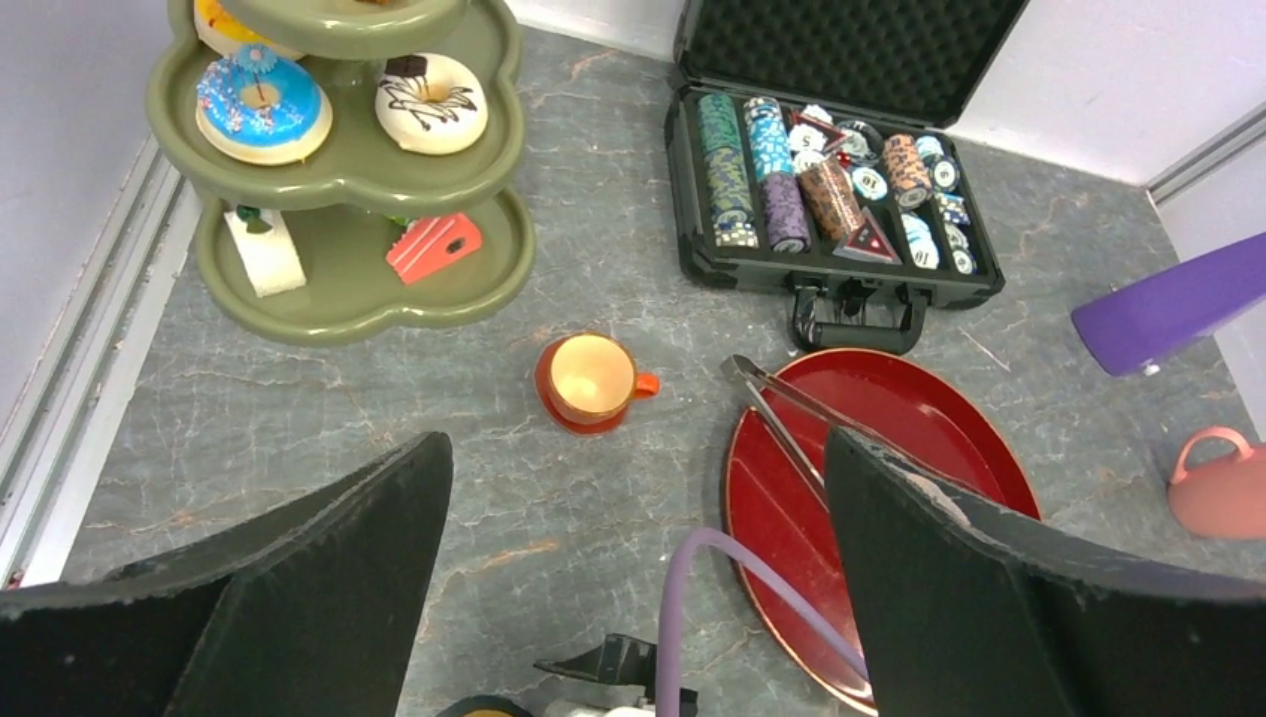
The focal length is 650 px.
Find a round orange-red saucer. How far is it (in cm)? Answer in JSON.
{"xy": [587, 429], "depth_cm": 50.3}
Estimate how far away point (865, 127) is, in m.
0.679
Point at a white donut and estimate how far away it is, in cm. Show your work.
Location: (429, 103)
Edge pixels: (375, 103), (485, 103)
Span in the image = 485 - 375 = 110 px
True span ≈ 6.6 cm
Distance from the camera = focal length × true span / span in the image = 650 × 6.6 / 110 = 39.0 cm
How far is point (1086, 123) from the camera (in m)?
0.826
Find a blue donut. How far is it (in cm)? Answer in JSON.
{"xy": [262, 127], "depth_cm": 35.8}
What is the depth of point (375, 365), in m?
0.480
